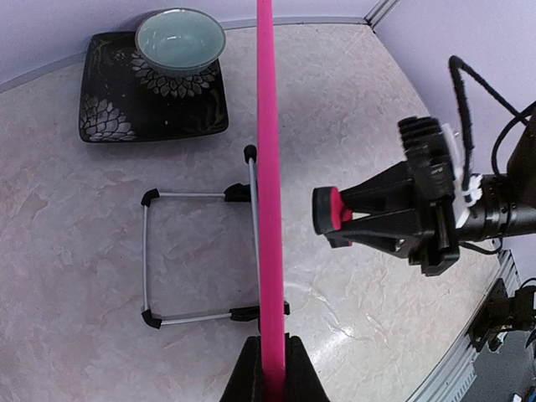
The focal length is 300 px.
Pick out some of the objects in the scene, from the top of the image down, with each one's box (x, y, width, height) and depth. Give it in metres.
- light blue bowl: [136, 8, 90, 69]; 0.366 m
- black square plate: [79, 32, 150, 111]; 0.344 m

